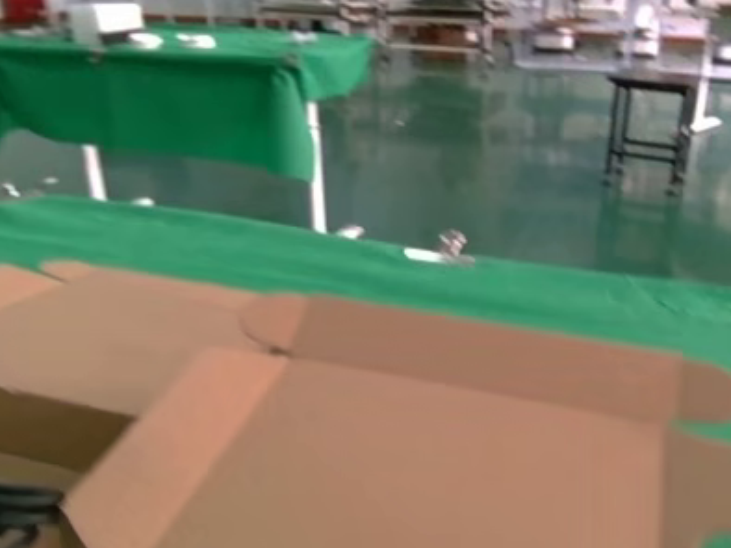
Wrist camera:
[INFO] estimated 3D distance, pixel (461, 359) to pixel (171, 62): 185 cm
[INFO] estimated 3D distance, pixel (158, 212) to pixel (6, 281): 28 cm
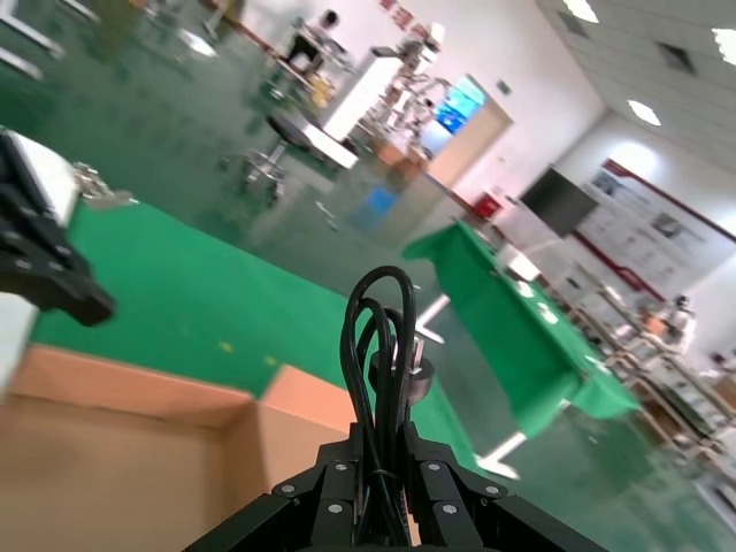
[INFO] estimated 3D distance, pixel (442, 261) to pixel (234, 35): 563 cm
[INFO] estimated 3D distance, pixel (442, 263) to pixel (45, 137): 202 cm
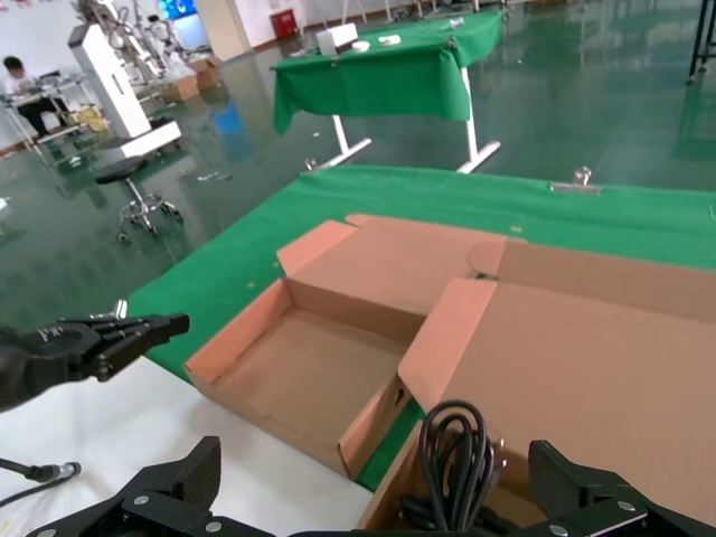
[INFO] estimated 3D distance, pixel (319, 69) to pixel (413, 228): 188 cm
[INFO] estimated 3D distance, pixel (385, 322) to pixel (609, 218): 36 cm
